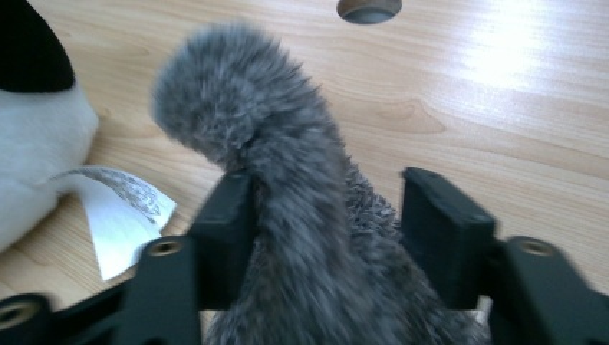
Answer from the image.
From this vantage point, how far off is point [286, 212]? Tell me briefly.
=> Measured from the camera, point [286, 212] is 8.7cm away.
Estimate the camera's range to point [55, 151]. Use a full sentence.
=> From where the picture was taken, point [55, 151] is about 16.4cm away.
What's the camera's distance to the grey fur near [266, 130]? Use a full sentence.
=> Looking through the camera, the grey fur near [266, 130] is about 9.3cm away.
I'm trying to figure out if point [430, 253] or point [128, 193] is closer to the camera. Which? Use a full sentence.
=> Of point [430, 253] and point [128, 193], the one in front from the camera's view is point [430, 253].
Compared with point [23, 114], is point [401, 36] farther from the camera? Write 1 for yes and 0 for no.
=> 1
Does point [98, 186] lie beyond 30cm of the camera? Write 1 for yes and 0 for no.
=> 0
Tell me how far it is between point [98, 186] and the grey fur near [266, 130]. Use a full sentence.
=> In the real scene, point [98, 186] and the grey fur near [266, 130] are separated by 13.6cm, point to point.
